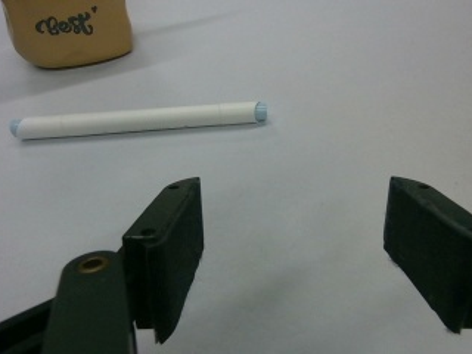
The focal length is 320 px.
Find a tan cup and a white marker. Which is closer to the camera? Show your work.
Tan cup: pixel (68, 28), depth: about 20.6 cm
White marker: pixel (139, 120), depth: about 18.4 cm
Depths: 18.4 < 20.6
Closer to the camera: white marker
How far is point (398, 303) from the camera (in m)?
0.13
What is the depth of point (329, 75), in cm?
23.4
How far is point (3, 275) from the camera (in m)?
0.13
